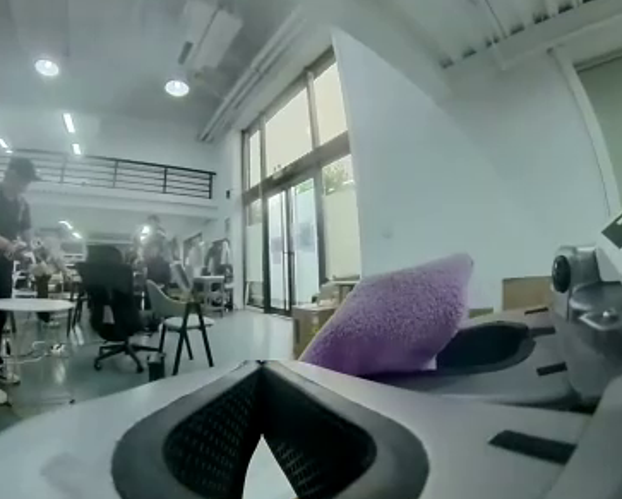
1. Work out how far the point at (444, 120) is from the camera's viewpoint.
1) 4.69 m
2) 2.15 m
2
2. The point at (244, 273) or the point at (480, 240), farther from camera?
1) the point at (244, 273)
2) the point at (480, 240)
1
3. Out of the point at (268, 311) and the point at (418, 198), which one is the farther away?
1) the point at (418, 198)
2) the point at (268, 311)
2
